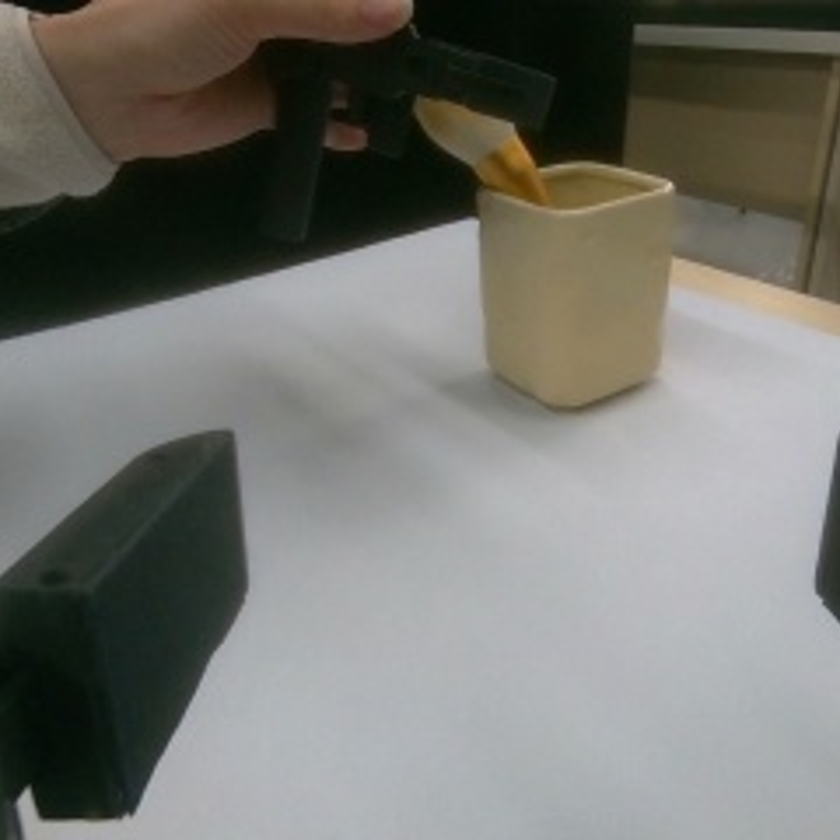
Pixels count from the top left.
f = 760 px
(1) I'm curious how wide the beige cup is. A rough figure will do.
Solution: 94 mm
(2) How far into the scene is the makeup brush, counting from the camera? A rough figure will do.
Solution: 373 mm
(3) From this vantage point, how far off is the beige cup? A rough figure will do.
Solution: 360 mm
